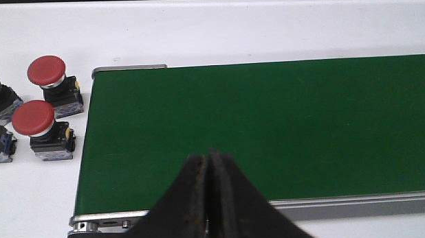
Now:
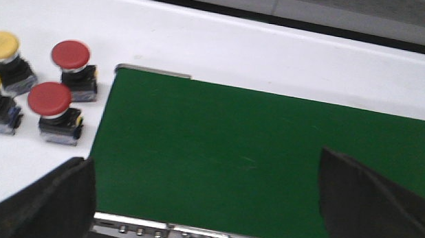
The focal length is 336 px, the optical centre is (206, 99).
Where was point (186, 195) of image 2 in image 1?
hidden
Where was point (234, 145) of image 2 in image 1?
[221, 123]
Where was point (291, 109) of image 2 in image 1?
[272, 76]
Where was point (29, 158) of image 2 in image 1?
[31, 178]
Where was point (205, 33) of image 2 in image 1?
[178, 21]
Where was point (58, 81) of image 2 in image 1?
[42, 99]
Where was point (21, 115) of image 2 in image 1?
[15, 140]
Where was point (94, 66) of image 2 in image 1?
[74, 77]
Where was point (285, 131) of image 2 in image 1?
[269, 98]
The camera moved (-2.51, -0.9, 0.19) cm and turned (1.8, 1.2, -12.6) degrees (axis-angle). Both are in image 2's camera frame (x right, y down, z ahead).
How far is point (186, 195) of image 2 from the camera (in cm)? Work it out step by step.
Match in image 1: hidden, so can't triangulate
Depth ≈ 28.6 cm
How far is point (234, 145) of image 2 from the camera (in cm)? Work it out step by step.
Match in image 1: (221, 123)
Lens distortion: small
Corrected for the turn = (221, 123) rotated by (-1.8, -1.2, 12.6) degrees = (207, 135)
Disparity in x = 207 − 234 = -27 px
Pixels from centre = 207 − 206 = 1 px
Depth = (focal length × move right − pixels from centre × move ahead) / disparity = (336 × (-2.51) − 1 × 0.19) / (-27) = (-843.36 − 0.19) / (-27) = -843.55 / (-27) = 31.2 cm
